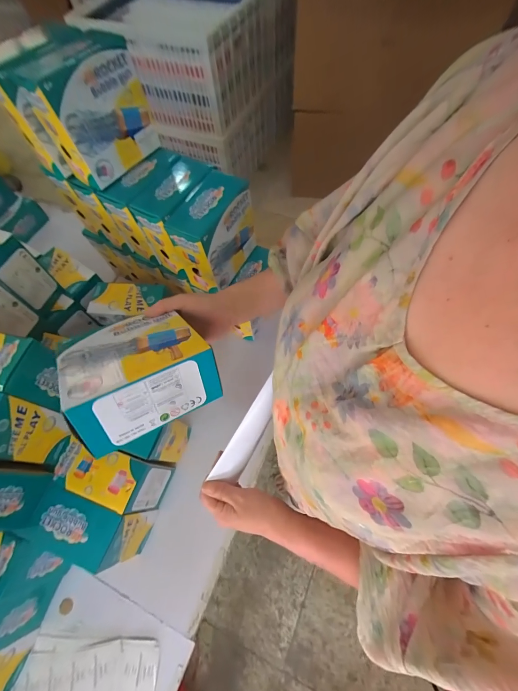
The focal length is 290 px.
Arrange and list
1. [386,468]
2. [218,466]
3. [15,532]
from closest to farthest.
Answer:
[386,468] < [218,466] < [15,532]

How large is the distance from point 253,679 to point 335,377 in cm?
137.4

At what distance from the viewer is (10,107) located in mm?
470

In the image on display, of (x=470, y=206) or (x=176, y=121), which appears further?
(x=176, y=121)

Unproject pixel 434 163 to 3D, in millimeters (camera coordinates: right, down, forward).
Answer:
(117, -121, 194)

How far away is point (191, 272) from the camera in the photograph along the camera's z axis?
23.66 inches

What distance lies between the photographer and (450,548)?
18.6 centimetres

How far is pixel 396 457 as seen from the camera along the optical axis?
0.20 m

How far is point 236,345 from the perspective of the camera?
75.1cm

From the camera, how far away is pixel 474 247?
167 mm

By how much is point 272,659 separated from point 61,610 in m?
0.89

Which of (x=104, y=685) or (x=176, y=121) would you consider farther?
(x=176, y=121)

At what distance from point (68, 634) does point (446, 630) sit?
0.64m

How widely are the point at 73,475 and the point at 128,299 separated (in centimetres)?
35.6

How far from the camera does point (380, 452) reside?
20.5 centimetres

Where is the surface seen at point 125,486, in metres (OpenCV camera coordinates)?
(-0.218, 0.230, 0.477)

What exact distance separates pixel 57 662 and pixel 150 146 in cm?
96.9

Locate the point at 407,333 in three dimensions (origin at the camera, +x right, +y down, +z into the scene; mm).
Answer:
(101, -8, 198)

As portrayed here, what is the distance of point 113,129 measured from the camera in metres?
0.51

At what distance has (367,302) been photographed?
0.23 metres

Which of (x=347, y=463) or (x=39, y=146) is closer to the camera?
(x=347, y=463)

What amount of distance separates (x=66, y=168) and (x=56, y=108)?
0.14 meters

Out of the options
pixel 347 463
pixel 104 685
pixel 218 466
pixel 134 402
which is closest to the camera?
pixel 347 463
